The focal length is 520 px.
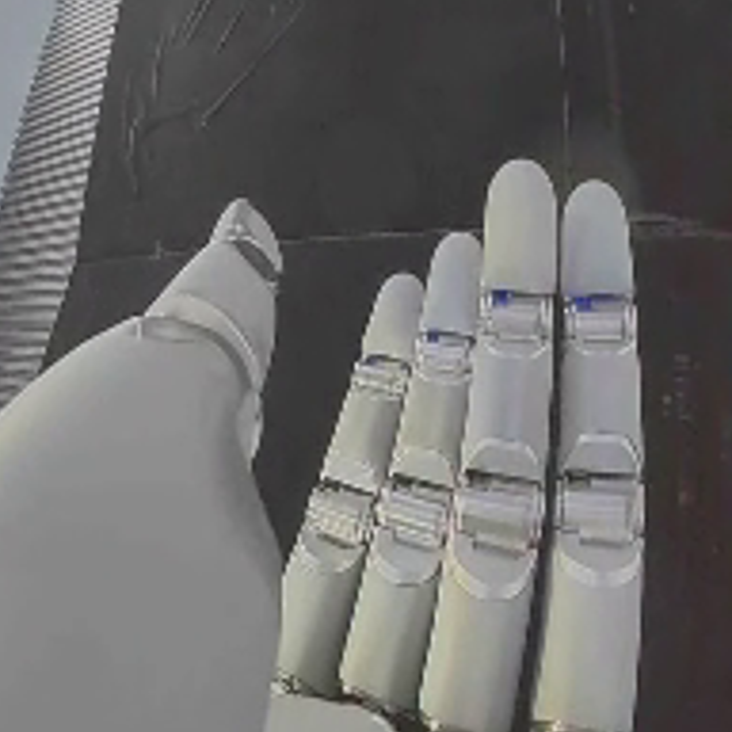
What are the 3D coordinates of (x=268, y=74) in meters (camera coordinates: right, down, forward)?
(-0.177, -0.471, 0.967)

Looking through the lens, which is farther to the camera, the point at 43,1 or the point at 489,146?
the point at 43,1

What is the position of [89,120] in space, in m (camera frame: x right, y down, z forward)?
(-0.765, -0.586, 1.275)

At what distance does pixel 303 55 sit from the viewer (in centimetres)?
94.3

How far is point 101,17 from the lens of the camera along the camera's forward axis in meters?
1.402

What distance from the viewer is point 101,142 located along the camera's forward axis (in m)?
1.154

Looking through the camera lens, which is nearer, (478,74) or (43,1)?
(478,74)

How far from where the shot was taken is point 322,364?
30.93 inches

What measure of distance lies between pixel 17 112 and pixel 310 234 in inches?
54.81

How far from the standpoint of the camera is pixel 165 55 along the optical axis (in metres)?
1.117

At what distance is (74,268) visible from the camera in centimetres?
108.2

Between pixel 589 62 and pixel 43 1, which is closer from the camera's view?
pixel 589 62

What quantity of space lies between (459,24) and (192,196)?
57.0cm

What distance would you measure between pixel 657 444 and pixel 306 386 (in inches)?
19.32

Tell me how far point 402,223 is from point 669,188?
1.272 ft

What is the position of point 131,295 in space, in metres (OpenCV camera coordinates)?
(-0.477, -0.122, 0.982)

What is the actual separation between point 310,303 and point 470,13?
485 mm

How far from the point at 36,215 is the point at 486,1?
49.66 inches

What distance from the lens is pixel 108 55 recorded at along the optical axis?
1.224m

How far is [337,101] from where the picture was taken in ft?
2.916

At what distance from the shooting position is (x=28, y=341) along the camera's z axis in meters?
1.146
